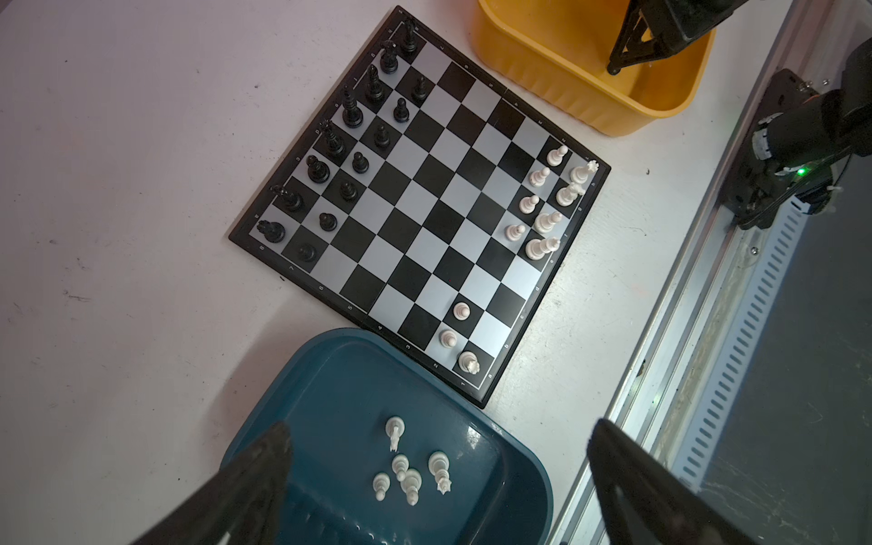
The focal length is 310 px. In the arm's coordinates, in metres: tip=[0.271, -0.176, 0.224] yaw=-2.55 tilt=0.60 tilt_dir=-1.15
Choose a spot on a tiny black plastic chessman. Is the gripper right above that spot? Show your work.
Tiny black plastic chessman: pixel (270, 228)
Where the gripper would land: (412, 362)
Gap right in the image ≈ -0.123 m
Gap up in the image ≈ 0.106 m
Image right, in the arm's axes = (cos(yaw), sin(yaw)) = (cos(-2.55), sin(-2.55)) = (-0.830, -0.558)
Image up, in the arm's axes = (-sin(yaw), cos(yaw)) = (0.558, -0.830)
Move = gap right · image right + gap up · image up = -0.123 · (-0.830, -0.558) + 0.106 · (0.558, -0.830) = (0.161, -0.019) m
Goal = tip + move = (0.271, -0.176) + (0.161, -0.019) = (0.432, -0.195) m
Distance to move = √(0.161² + (-0.019)²) = 0.162 m
Lined up (within 0.02 m)? 0.162 ≥ 0.02, so no
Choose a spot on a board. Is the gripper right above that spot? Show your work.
Board: pixel (416, 252)
Where the gripper would land: (412, 362)
Gap right in the image ≈ 0.004 m
Gap up in the image ≈ 0.091 m
Image right, in the arm's axes = (cos(yaw), sin(yaw)) = (cos(-2.55), sin(-2.55)) = (-0.830, -0.558)
Image up, in the arm's axes = (-sin(yaw), cos(yaw)) = (0.558, -0.830)
Move = gap right · image right + gap up · image up = 0.004 · (-0.830, -0.558) + 0.091 · (0.558, -0.830) = (0.047, -0.078) m
Goal = tip + move = (0.271, -0.176) + (0.047, -0.078) = (0.318, -0.254) m
Distance to move = √(0.047² + (-0.078)²) = 0.091 m
Lined up (within 0.02 m)? 0.091 ≥ 0.02, so no
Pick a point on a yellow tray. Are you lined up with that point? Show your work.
Yellow tray: pixel (543, 25)
Where the gripper would land: (412, 362)
Gap right in the image ≈ 0.152 m
Gap up in the image ≈ 0.346 m
Image right, in the arm's axes = (cos(yaw), sin(yaw)) = (cos(-2.55), sin(-2.55)) = (-0.830, -0.558)
Image up, in the arm's axes = (-sin(yaw), cos(yaw)) = (0.558, -0.830)
Move = gap right · image right + gap up · image up = 0.152 · (-0.830, -0.558) + 0.346 · (0.558, -0.830) = (0.067, -0.372) m
Goal = tip + move = (0.271, -0.176) + (0.067, -0.372) = (0.338, -0.548) m
Distance to move = √(0.067² + (-0.372)²) = 0.378 m
Lined up (within 0.02 m)? 0.378 ≥ 0.02, so no
